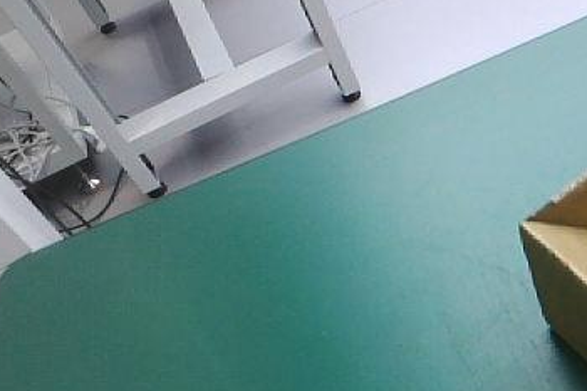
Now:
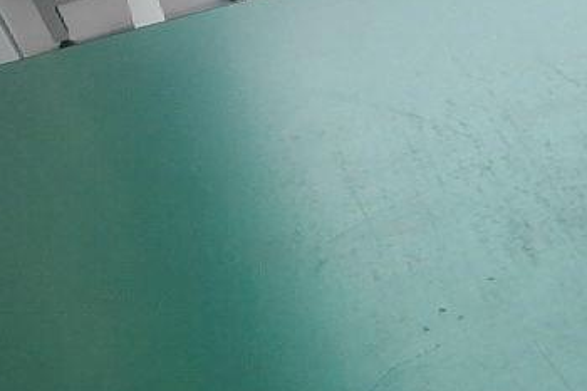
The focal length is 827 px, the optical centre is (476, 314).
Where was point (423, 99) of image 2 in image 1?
[507, 249]
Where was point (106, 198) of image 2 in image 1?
[261, 368]
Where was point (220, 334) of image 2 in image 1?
out of view
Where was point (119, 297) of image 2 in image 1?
out of view
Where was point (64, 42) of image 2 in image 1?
[114, 24]
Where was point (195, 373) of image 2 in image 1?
out of view
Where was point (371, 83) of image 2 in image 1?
[460, 229]
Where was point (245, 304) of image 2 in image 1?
out of view
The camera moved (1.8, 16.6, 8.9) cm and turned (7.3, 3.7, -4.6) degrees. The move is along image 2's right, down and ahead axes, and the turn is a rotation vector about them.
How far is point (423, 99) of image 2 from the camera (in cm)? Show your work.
Match in image 1: (507, 249)
Lens distortion: small
Corrected for the turn = (507, 249) rotated by (-7.3, -3.7, 4.6) degrees = (454, 355)
Shift in y = 355 - 99 = 256 px
Pixels from centre = 355 - 314 = 41 px
Depth = (focal length * move down - pixels from centre * move ahead) / shift = (827 * 16.6 - 41 * 8.9) / 256 = (13728.2 - 364.9) / 256 = 13363.3 / 256 = 52.2 cm
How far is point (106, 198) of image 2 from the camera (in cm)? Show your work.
Match in image 1: (261, 368)
Lens distortion: small
Corrected for the turn = (261, 368) rotated by (-7.3, -3.7, 4.6) degrees = (191, 457)
Shift in y = 457 - 198 = 259 px
Pixels from centre = 457 - 314 = 143 px
Depth = (focal length * move down - pixels from centre * move ahead) / shift = (827 * 16.6 - 143 * 8.9) / 259 = (13728.2 - 1272.7) / 259 = 12455.5 / 259 = 48.1 cm
